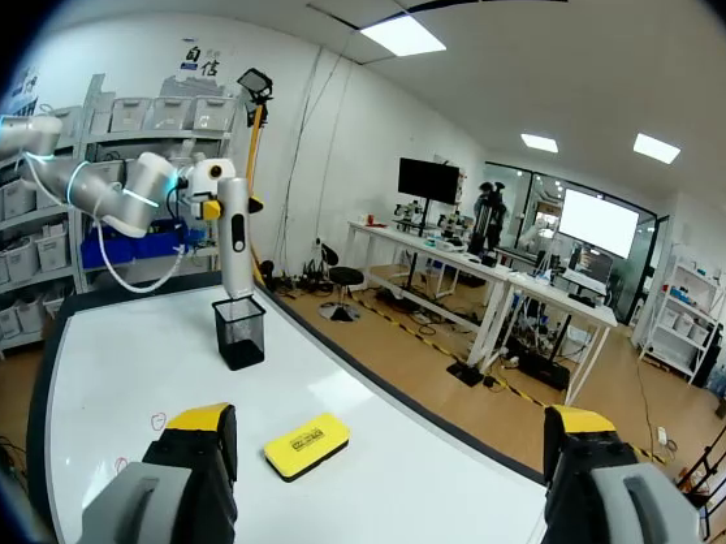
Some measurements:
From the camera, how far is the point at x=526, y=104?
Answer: 2.55 meters.
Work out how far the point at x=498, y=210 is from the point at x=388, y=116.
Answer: 2.15 meters.
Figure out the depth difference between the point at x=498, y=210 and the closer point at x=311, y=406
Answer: 3.39 meters.
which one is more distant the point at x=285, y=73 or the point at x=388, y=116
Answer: The point at x=388, y=116.
